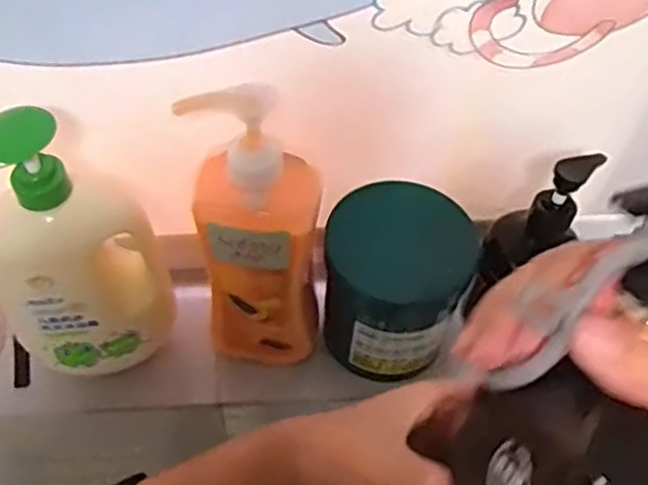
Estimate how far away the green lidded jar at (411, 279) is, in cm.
55.8
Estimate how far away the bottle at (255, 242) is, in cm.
49.1
